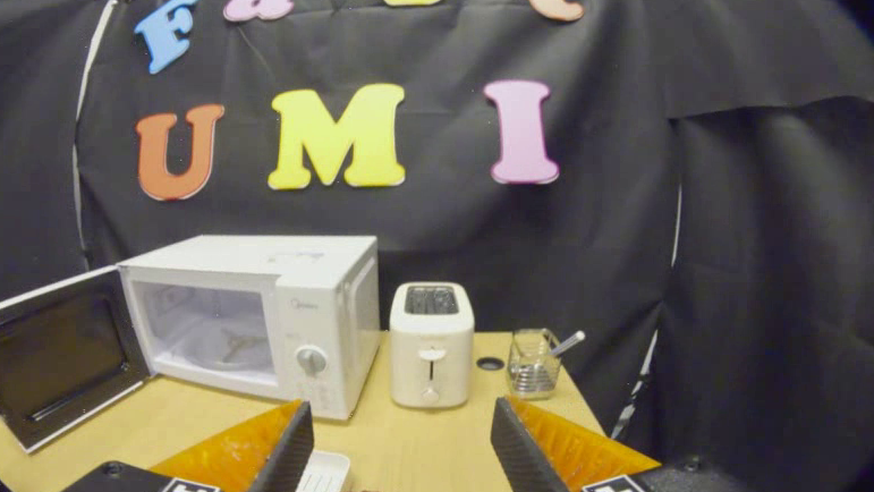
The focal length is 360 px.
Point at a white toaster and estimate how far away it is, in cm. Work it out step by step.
Position in the image: (432, 315)
Edge pixels: (390, 345), (472, 345)
Size in the image = 472 - 390 = 82 px
Physical size ≈ 12.2 cm
Depth = focal length * physical size / size in the image = 360 * 12.2 / 82 = 53.6 cm
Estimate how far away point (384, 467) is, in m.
0.394
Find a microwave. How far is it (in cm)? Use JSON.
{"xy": [99, 330], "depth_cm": 46.8}
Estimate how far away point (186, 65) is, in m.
0.814
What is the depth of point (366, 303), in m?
0.613
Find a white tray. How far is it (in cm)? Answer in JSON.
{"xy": [325, 472], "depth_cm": 37.4}
